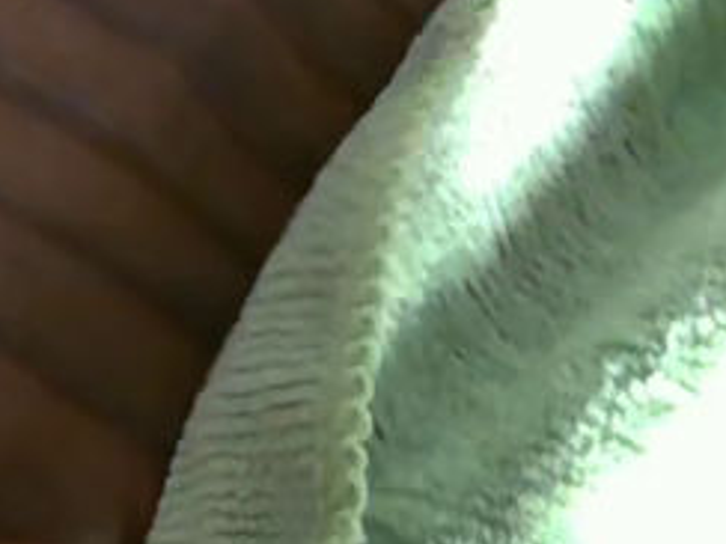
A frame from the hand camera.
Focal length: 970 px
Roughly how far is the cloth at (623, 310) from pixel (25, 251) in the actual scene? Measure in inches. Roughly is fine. roughly 3 in
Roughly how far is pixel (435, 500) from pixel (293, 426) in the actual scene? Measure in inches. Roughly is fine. roughly 1 in
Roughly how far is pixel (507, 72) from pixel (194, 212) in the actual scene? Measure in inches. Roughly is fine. roughly 2 in
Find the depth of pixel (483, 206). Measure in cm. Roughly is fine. roughly 13 cm
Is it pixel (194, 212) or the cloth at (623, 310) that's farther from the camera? the cloth at (623, 310)
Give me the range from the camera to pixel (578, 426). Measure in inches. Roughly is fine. roughly 5 in
